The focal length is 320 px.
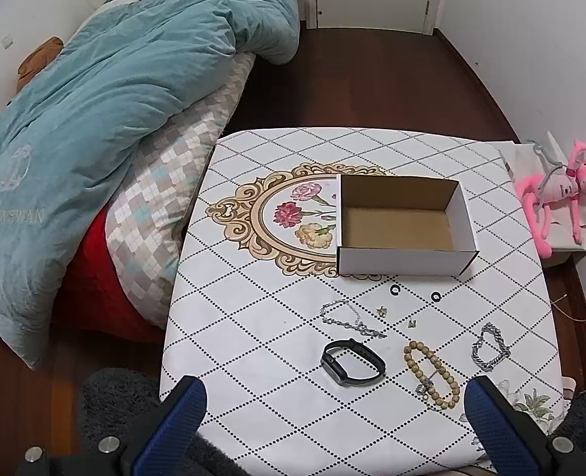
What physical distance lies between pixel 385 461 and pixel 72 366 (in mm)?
1055

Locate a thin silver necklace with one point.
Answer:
(349, 319)

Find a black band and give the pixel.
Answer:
(352, 361)

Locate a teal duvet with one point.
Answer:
[65,143]

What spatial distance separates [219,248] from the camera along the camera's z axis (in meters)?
0.47

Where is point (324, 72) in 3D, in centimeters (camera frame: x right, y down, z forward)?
(14.6, -93.6, 157.7)

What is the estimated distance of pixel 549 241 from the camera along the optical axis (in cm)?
67.4

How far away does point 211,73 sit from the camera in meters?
0.61

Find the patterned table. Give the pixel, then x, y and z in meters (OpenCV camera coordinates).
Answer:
[254,347], at (-0.051, 0.137, 0.379)

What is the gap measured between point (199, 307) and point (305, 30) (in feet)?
7.61

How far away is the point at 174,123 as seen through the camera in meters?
0.62

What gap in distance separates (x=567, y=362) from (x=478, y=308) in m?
0.72

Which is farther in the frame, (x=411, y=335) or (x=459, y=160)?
(x=459, y=160)

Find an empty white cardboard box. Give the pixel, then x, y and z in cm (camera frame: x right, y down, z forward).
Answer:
(405, 228), at (16.7, -1.7, 44.8)

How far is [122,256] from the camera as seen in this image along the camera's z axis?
46.1 cm

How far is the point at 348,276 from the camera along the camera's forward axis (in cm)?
41.9

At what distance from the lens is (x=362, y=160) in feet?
1.76

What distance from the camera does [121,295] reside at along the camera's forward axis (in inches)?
19.70

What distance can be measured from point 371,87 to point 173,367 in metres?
1.55

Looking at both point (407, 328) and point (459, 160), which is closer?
point (407, 328)

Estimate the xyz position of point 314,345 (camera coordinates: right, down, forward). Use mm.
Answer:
(26, 133, 372)

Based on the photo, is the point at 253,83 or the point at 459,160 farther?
the point at 253,83

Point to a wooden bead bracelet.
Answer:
(431, 375)
